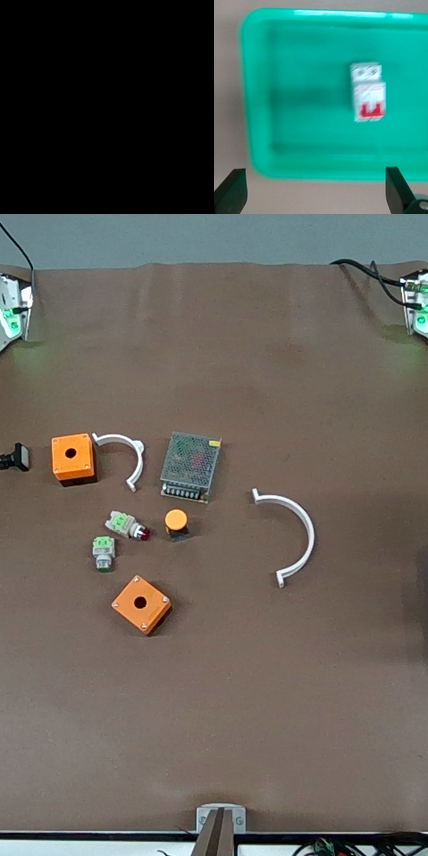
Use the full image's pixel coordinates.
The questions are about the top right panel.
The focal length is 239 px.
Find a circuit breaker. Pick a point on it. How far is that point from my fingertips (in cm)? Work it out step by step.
Where the fingertips would meet: at (316, 171), depth ≈ 16.4 cm
Circuit breaker: at (366, 93), depth ≈ 30.1 cm
Ahead = object depth - fingertip depth = 30.1 - 16.4 = 13.7 cm
Right of the fingertips ≈ 5.5 cm
Down from the fingertips ≈ -5.0 cm
Total distance = √(ahead² + right² + down²) = √(13.7² + 5.5² + (-5.0)²) = 15.6 cm
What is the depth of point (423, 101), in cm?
37.3
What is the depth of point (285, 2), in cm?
32.7
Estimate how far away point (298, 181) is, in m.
0.419
